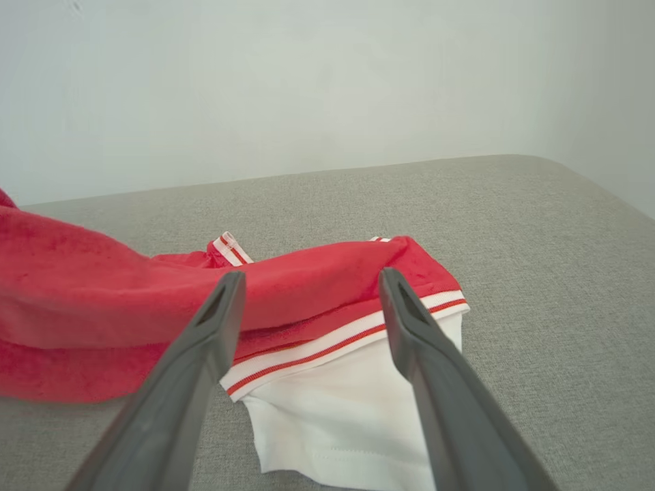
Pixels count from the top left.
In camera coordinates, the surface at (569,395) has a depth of 18.3 centimetres.
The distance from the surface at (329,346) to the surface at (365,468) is 7.1 centimetres.
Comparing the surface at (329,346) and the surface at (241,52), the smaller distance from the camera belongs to the surface at (329,346).
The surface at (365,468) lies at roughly 16.0 centimetres from the camera.
